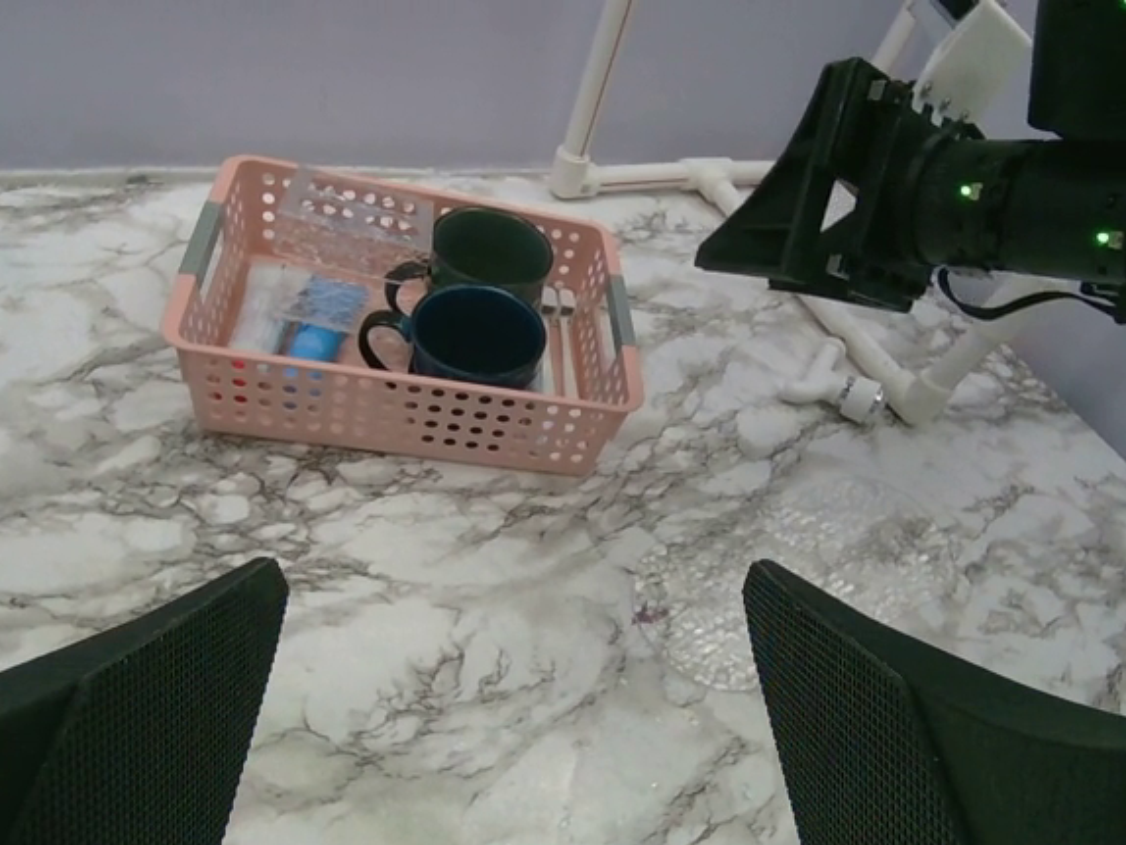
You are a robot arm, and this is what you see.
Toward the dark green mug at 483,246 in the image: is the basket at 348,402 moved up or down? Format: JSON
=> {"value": "up"}
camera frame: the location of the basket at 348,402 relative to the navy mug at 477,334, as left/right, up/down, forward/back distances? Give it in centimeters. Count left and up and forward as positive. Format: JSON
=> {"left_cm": 7.6, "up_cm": -5.4, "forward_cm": -5.8}
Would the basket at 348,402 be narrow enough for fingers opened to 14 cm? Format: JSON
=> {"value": false}
